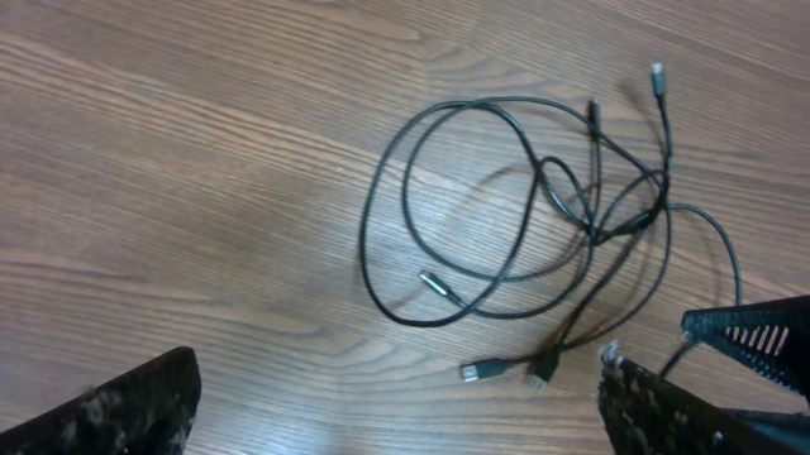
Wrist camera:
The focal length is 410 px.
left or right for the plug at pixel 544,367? right
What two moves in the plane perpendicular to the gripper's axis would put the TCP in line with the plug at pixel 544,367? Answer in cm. 12.8 cm to the right, 20.9 cm down
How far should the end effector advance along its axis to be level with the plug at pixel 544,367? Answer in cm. 21.2 cm
